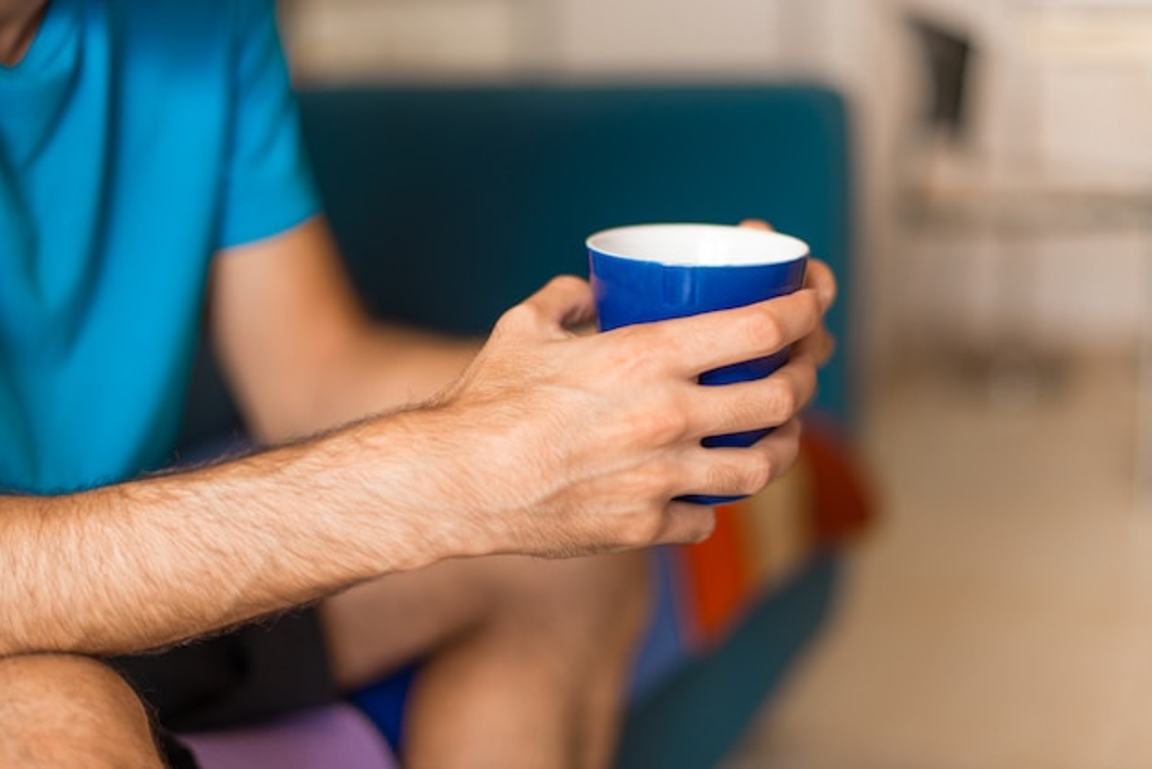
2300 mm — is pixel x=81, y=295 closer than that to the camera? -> Yes
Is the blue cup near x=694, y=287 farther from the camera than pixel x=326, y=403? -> No
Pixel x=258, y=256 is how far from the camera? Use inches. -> Approximately 44.1 in.
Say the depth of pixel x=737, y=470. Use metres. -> Its depth is about 0.813 m.
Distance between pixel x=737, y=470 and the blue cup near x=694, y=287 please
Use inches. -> Around 2.9 in, point to point.
